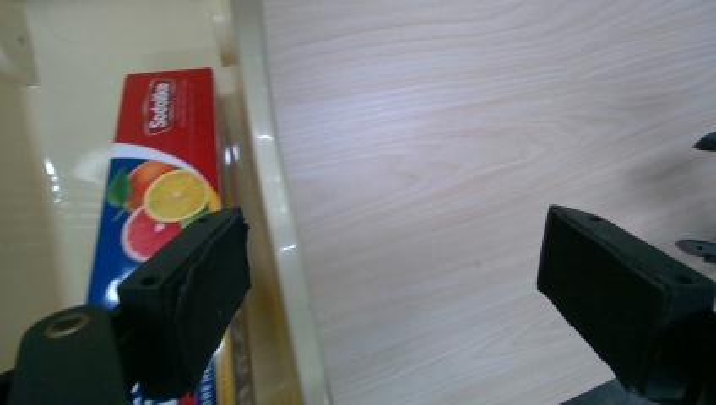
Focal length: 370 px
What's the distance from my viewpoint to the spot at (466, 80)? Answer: Approximately 13.1 inches.
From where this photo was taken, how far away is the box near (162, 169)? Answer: Approximately 7.0 inches.
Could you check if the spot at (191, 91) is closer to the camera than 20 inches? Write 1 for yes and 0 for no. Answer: 1
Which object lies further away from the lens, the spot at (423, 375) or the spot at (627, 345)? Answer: The spot at (423, 375).
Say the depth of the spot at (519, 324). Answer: Approximately 13.2 inches.
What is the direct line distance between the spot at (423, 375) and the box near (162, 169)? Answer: Approximately 10.2 inches.
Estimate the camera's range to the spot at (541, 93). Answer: Approximately 13.9 inches.
